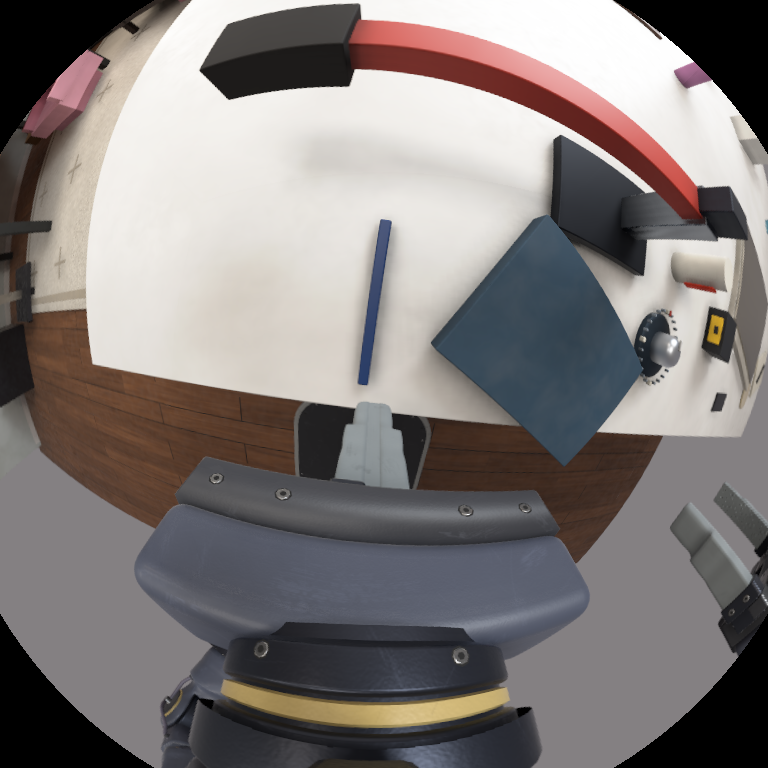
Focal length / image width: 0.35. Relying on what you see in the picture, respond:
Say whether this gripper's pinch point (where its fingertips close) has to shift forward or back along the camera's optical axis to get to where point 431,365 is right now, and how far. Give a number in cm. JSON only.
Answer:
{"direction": "forward", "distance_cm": 14.2}

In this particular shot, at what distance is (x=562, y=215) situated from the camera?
0.717 ft

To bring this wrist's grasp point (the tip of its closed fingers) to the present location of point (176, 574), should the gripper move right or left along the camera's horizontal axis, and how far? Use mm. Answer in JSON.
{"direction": "left", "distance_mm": 35}

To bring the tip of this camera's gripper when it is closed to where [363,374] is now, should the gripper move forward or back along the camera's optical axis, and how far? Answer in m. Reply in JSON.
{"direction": "forward", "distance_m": 0.132}

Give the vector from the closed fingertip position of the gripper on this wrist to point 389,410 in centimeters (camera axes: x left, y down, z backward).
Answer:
(-1.0, -0.5, 1.1)

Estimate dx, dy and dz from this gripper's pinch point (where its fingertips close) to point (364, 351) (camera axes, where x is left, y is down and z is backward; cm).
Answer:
(1.4, -5.5, -12.2)

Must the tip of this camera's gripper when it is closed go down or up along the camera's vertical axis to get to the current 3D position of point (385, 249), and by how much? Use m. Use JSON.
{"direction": "up", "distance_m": 0.154}

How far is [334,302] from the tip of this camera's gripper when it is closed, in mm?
163

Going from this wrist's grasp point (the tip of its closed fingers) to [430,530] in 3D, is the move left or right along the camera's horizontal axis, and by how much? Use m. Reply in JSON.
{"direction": "right", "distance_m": 0.019}

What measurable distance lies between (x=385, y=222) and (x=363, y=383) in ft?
0.57

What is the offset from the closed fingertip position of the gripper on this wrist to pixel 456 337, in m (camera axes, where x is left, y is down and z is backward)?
(-0.080, -0.066, -0.098)

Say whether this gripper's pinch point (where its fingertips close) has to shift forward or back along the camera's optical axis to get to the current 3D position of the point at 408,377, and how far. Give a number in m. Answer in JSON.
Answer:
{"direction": "forward", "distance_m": 0.146}

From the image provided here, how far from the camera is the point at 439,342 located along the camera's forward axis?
10.49 inches

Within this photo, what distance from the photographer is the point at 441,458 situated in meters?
1.25

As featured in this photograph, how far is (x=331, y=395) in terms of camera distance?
31.6cm

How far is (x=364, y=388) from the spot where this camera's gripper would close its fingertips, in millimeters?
152

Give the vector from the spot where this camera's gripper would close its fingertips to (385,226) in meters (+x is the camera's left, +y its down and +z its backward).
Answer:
(-0.009, -0.177, -0.075)

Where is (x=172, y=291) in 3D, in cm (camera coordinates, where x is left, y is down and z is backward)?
(27.5, -12.0, -26.1)
